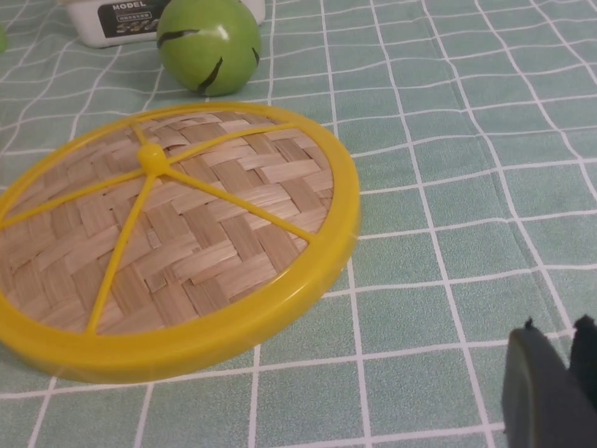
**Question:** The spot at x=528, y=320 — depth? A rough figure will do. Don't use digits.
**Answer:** ten inches

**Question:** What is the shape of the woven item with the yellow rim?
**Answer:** Round and flat

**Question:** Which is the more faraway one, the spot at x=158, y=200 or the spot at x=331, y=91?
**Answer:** the spot at x=331, y=91

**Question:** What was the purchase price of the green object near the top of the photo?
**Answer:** The price of the green object cannot be determined from the photo.

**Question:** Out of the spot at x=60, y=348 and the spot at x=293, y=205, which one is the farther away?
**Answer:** the spot at x=293, y=205

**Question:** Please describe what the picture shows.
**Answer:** The picture shows a woven item with a yellow rim on a pale green surface with a grid of light lines, with a green rounded object and part of a white item behind it, and dark gripper tips at the lower right.

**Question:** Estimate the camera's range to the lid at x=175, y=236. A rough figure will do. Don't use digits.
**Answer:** eleven inches

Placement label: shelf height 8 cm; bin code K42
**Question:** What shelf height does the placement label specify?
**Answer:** 8 cm

